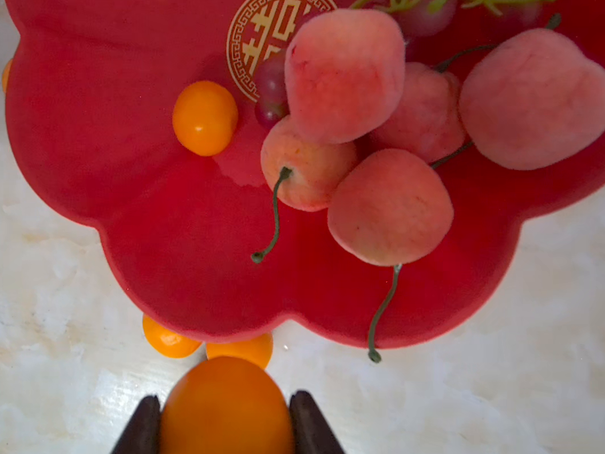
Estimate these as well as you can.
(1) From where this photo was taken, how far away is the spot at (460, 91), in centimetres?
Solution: 16
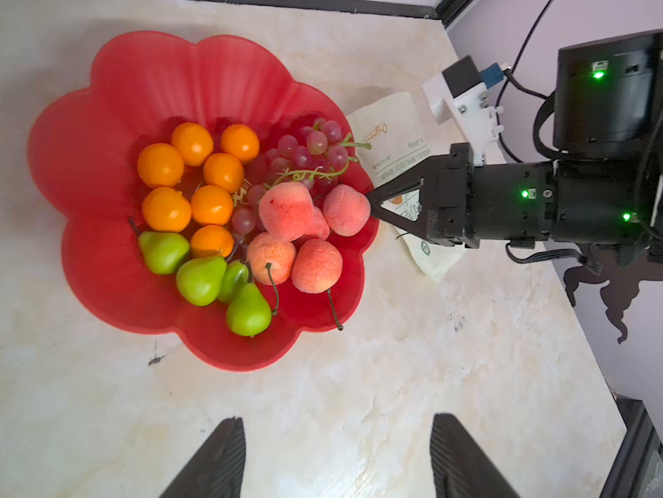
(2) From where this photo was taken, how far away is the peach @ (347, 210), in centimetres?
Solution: 29
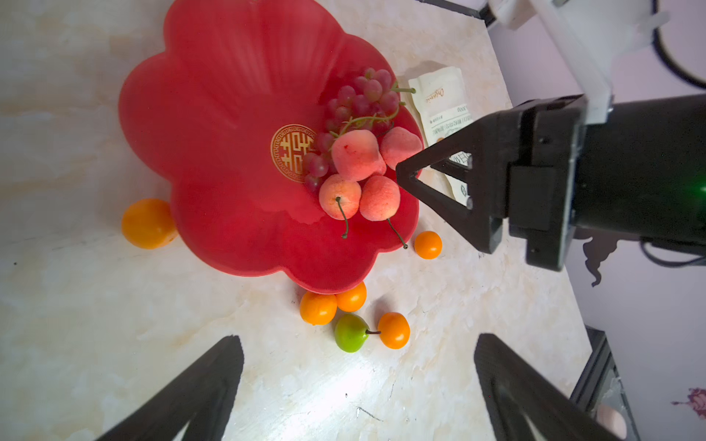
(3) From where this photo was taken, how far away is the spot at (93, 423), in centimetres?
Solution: 15
